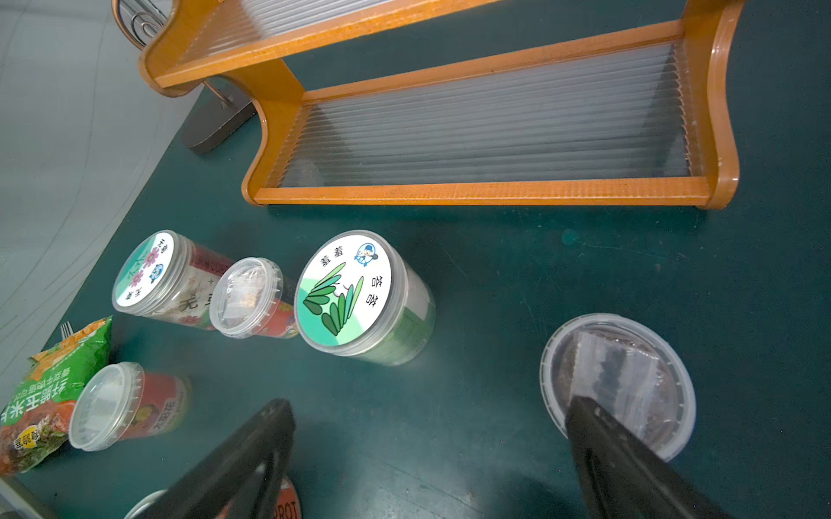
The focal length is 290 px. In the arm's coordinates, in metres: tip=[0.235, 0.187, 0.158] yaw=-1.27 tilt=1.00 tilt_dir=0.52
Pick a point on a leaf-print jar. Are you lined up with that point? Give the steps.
Leaf-print jar: at (365, 305)
Going straight down, the gripper lands at: (492, 421)
Error right in the image: about -0.065 m
Error up in the image: about 0.063 m
Image right, in the arm's axes = (cos(yaw), sin(yaw)) = (cos(-1.27), sin(-1.27)) = (0.296, -0.955)
Image up, in the arm's axes = (-sin(yaw), cos(yaw)) = (0.955, 0.296)
Move = error right * image right + error up * image up = -0.065 * (0.296, -0.955) + 0.063 * (0.955, 0.296) = (0.041, 0.081) m
New position = tip + move = (0.235, 0.187) + (0.041, 0.081) = (0.276, 0.268) m
Length of the move = sqrt(0.041^2 + 0.081^2) = 0.091 m
Lined up (within 0.02 m)? 0.091 >= 0.02, so no
